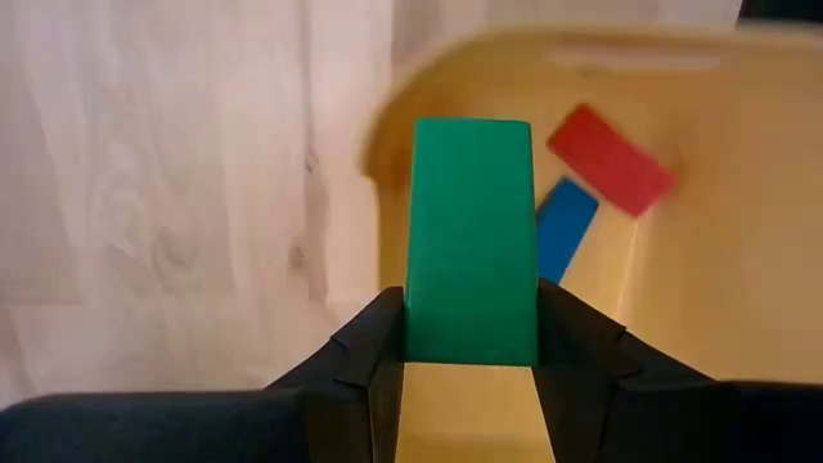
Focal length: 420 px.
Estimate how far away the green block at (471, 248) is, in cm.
9.8
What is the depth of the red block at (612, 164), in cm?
24.4
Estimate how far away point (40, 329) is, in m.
0.266
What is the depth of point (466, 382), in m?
0.299
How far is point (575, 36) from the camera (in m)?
0.224
